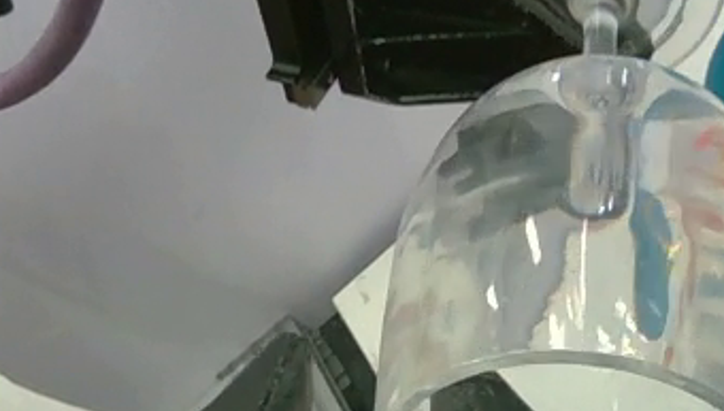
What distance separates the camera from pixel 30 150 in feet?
2.302

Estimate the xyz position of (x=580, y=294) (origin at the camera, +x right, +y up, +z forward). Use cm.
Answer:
(3.5, -1.4, 14.8)

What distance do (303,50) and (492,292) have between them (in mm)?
143

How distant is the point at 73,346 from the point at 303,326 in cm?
20.8

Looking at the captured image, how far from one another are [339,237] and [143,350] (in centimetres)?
20.3

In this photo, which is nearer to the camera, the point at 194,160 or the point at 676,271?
the point at 676,271

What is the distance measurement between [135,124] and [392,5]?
488 millimetres

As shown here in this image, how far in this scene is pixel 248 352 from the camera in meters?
0.875

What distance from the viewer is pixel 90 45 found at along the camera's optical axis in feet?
2.229

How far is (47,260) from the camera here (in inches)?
29.57

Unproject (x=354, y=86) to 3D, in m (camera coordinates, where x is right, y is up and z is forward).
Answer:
(-0.002, 0.036, 0.286)

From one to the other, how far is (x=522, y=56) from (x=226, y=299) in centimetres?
60.6

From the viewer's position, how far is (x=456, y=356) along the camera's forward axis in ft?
0.473

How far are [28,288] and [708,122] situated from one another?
67.6 centimetres

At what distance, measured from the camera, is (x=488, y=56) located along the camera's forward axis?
27.4 centimetres

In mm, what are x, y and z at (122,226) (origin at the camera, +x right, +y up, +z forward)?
(-195, -18, 762)

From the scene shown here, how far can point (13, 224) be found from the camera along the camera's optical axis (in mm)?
725

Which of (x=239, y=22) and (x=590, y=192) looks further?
(x=239, y=22)

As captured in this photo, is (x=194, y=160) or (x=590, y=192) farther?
(x=194, y=160)

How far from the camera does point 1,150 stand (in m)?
0.693

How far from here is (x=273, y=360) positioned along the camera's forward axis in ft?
0.420
